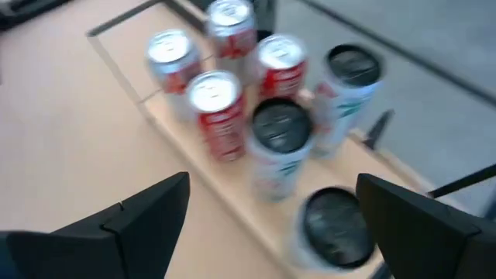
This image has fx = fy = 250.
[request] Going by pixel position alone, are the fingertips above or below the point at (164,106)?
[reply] Below
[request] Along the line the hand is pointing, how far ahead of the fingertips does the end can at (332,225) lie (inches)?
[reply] 1.8 inches
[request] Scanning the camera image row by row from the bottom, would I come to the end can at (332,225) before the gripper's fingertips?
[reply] Yes
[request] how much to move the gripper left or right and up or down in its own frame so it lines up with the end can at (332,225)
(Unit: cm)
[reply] Right: 4.4 centimetres, down: 6.0 centimetres
